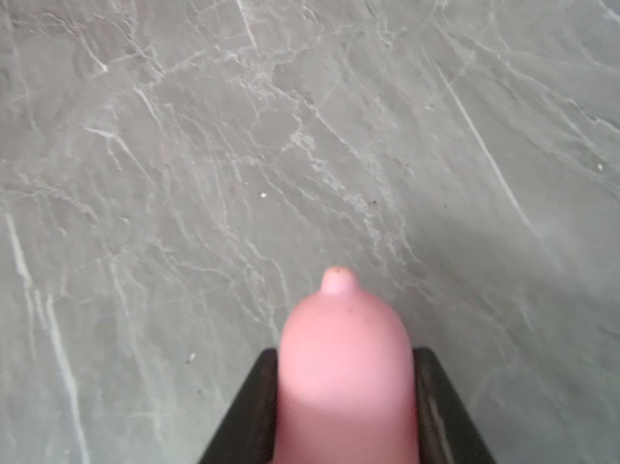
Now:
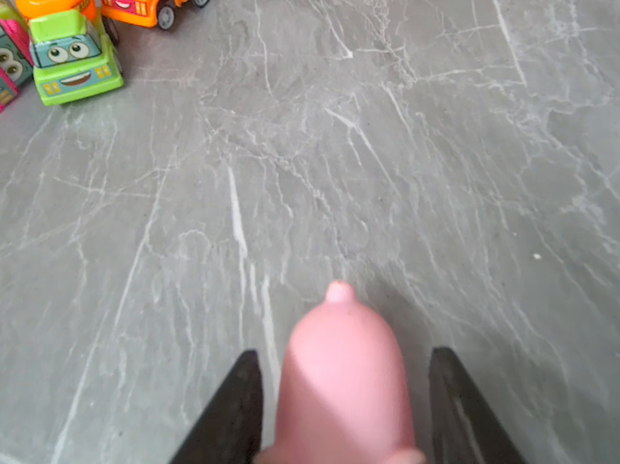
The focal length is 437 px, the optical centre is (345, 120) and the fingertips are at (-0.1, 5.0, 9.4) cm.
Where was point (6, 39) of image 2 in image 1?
out of view
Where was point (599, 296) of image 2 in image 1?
[308, 209]
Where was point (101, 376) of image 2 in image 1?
out of view
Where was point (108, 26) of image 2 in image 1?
out of view
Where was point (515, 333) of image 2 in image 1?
[246, 263]
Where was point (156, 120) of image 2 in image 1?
out of view
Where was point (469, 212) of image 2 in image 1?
[210, 178]
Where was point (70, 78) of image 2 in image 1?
out of view
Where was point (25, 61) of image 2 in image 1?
out of view
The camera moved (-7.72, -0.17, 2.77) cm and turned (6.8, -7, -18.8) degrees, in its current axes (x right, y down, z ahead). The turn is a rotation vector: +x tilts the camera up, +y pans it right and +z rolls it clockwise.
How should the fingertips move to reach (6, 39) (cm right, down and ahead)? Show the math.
In image 1: out of view, so can't triangulate
Depth ≈ 17.5 cm
Right of the camera = (x − centre x) × depth ÷ focal length = (6 − 345) × 17.5 ÷ 437 = -13.6 cm
Down from the camera = (y − centre y) × depth ÷ focal length = (39 − 120) × 17.5 ÷ 437 = -3.2 cm
Offset = (right, down, depth) − fingertips = (-13.6, -3.2, 17.5) − (-0.1, 5.0, 9.4) = (-13.5, -8.2, 8.1) cm
Between the fingers? no
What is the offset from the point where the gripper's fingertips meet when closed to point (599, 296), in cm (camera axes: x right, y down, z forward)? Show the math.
In image 1: (308, 209)
Lens distortion: small
With the camera's turn undone = (308, 209) rotated by (-6.8, 7, 18.8) degrees = (324, 254)
Disparity in x = 324 − 599 = -275 px
Pixels from centre = 324 − 345 = -21 px
Depth = (focal length × move right − pixels from centre × move ahead) ÷ disparity = (437 × (-7.72) − (-21) × 2.77) ÷ (-275) = (-3373.64 − (-58.17)) ÷ (-275) = -3315.47 ÷ (-275) = 12.1 cm
Right of the camera ≈ 7.1 cm
Down from the camera ≈ 4.5 cm
Offset = (right, down, depth) − fingertips = (7.1, 4.5, 12.1) − (-0.1, 5.0, 9.4) = (7.2, -0.5, 2.7) cm
Between the fingers? no
